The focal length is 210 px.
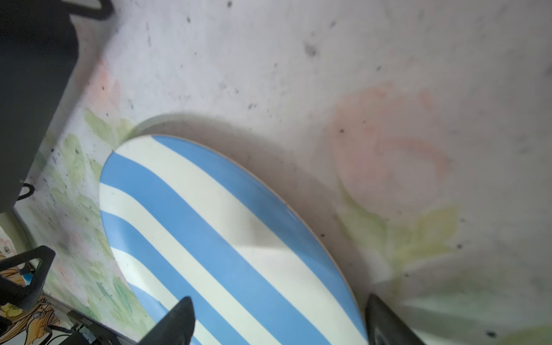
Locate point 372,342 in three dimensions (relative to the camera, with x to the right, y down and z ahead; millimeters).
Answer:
(39, 64, 80)

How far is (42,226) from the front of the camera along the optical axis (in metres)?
0.301

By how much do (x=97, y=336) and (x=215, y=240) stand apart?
433 mm

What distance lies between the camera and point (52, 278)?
0.411 metres

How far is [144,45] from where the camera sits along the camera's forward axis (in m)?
0.102

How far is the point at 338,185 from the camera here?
0.080 meters

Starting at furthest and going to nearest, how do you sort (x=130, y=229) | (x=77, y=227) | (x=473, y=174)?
(x=77, y=227), (x=130, y=229), (x=473, y=174)

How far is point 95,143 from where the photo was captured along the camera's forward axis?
0.498ft

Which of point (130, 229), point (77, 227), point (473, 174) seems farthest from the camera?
point (77, 227)

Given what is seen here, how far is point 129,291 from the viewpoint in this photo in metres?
0.232

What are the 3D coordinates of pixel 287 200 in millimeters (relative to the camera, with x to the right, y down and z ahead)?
(5, 12, 93)

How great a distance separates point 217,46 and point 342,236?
8.6 cm

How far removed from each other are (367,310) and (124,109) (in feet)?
0.517

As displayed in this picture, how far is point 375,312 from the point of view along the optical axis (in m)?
0.077

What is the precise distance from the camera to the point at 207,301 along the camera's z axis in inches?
5.53

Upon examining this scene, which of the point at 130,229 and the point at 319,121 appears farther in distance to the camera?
the point at 130,229

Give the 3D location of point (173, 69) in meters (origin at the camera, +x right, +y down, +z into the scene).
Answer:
(-0.046, -0.042, 0.098)

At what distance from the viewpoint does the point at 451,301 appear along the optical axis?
7.4cm

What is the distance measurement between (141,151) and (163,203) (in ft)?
0.097

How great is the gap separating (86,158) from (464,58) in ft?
0.736

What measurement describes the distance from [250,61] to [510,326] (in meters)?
0.126

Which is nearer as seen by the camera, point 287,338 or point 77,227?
point 287,338

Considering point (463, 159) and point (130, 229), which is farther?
point (130, 229)
